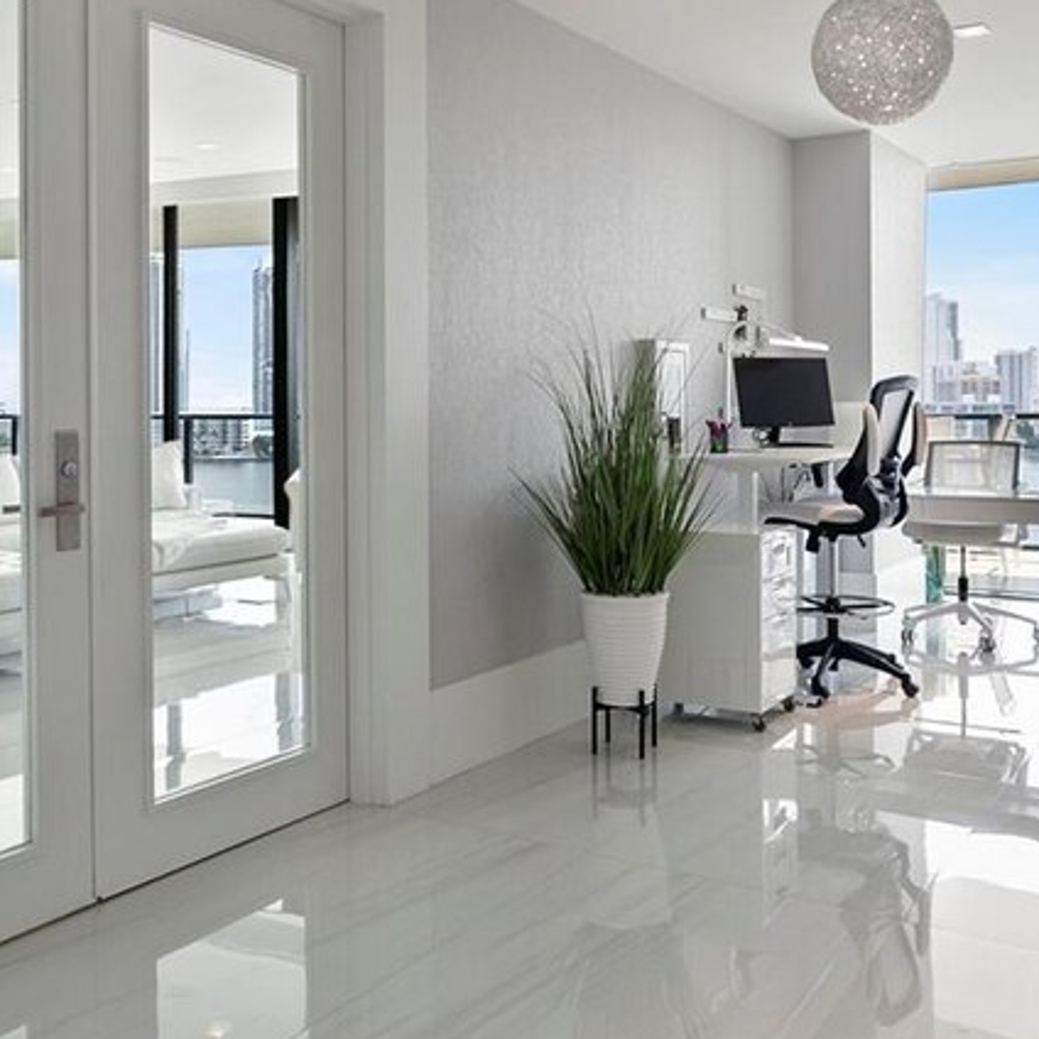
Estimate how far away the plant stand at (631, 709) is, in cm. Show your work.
Endpoints: (642, 691), (642, 760)
Real span ≈ 22.5 cm
Span in the image = 760 − 691 = 69 px
Focal length ≈ 1310 px
Distance = focal length × real span ÷ span in the image = 1310 × 22.5 ÷ 69 = 427.2 cm
